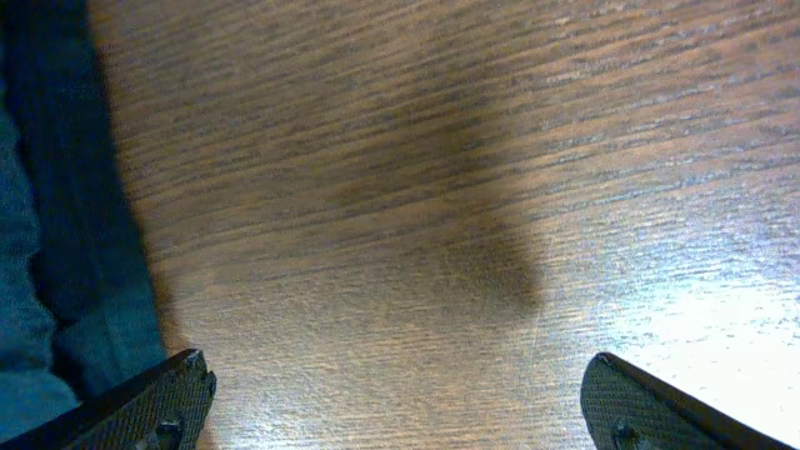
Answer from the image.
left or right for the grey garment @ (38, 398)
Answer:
left
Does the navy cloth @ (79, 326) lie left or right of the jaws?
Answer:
left
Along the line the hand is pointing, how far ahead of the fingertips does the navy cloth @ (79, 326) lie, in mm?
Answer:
roughly 47 millimetres
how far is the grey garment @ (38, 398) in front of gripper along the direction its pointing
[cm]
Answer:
roughly 4.3 centimetres
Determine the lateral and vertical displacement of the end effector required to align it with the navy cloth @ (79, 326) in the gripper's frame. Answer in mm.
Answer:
left: 118 millimetres, down: 26 millimetres
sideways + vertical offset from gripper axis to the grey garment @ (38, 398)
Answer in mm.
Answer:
left: 142 millimetres, down: 58 millimetres
